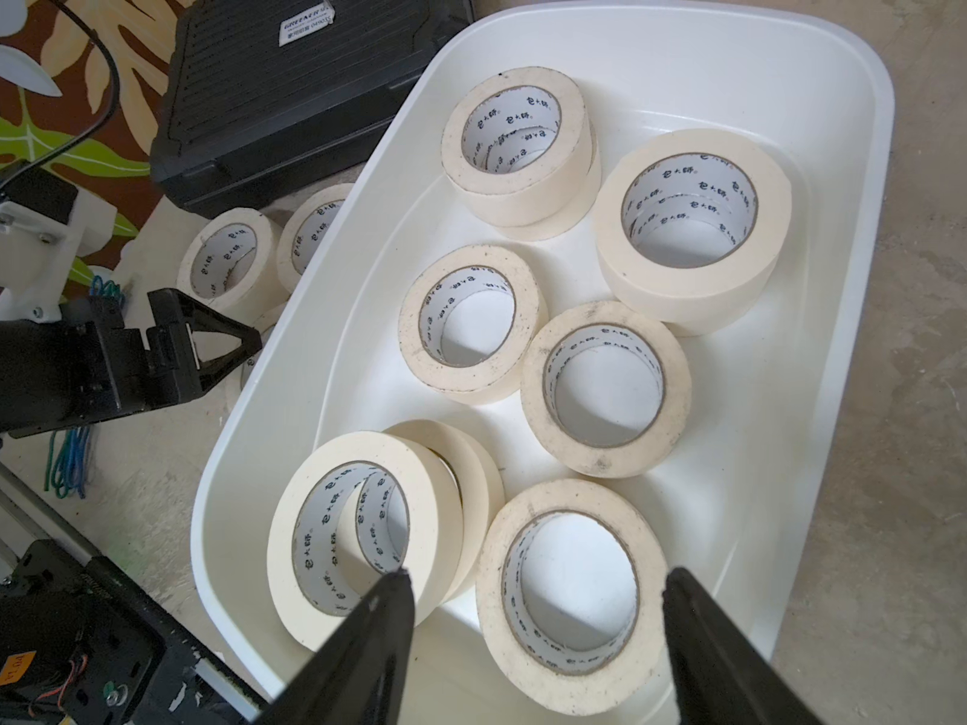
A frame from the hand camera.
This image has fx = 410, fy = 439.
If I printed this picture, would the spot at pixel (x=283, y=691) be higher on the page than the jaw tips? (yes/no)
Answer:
no
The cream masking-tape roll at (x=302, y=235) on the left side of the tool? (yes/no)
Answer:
yes
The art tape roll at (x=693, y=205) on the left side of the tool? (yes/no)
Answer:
no
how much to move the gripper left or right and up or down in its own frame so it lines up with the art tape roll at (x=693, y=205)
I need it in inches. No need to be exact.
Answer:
5 inches right, 2 inches up
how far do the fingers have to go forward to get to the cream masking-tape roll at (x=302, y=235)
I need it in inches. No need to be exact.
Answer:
13 inches
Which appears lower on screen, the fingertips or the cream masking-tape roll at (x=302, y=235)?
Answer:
the fingertips
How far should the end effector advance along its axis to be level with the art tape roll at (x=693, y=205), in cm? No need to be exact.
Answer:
27 centimeters
